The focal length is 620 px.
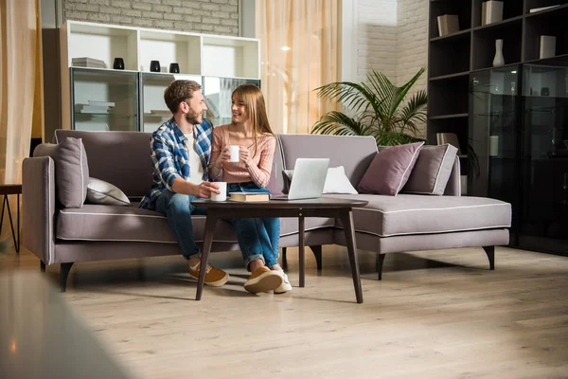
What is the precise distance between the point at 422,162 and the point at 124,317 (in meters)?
2.21

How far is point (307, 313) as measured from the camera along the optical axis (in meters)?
2.56

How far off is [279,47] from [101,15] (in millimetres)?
1742

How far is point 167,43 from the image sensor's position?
18.5 ft

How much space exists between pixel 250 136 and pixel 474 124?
243cm

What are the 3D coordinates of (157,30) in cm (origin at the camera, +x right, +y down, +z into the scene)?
(-109, -137, 536)

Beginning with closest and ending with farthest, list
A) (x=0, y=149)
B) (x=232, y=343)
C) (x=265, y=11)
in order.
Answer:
(x=232, y=343), (x=0, y=149), (x=265, y=11)

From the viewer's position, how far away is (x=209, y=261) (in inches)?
152

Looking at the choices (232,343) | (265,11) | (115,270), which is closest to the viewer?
(232,343)

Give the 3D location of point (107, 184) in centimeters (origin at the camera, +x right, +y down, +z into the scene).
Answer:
(-90, -3, 317)

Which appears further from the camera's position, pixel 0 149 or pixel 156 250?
pixel 0 149

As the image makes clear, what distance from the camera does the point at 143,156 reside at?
11.6 feet

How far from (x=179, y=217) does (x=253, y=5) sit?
3.60 metres

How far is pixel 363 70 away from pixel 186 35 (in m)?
1.97

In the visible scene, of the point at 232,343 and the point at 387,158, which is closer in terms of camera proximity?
the point at 232,343

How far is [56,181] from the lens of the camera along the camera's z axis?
2.89 metres

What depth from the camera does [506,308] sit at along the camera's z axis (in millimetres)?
2658

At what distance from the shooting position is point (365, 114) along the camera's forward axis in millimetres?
6418

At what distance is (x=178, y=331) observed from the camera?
2293 mm

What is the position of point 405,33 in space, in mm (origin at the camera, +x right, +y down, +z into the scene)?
(1274, -1631, 6512)

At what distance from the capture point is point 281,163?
3920mm

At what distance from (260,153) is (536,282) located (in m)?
1.58

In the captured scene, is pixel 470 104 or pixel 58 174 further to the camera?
pixel 470 104
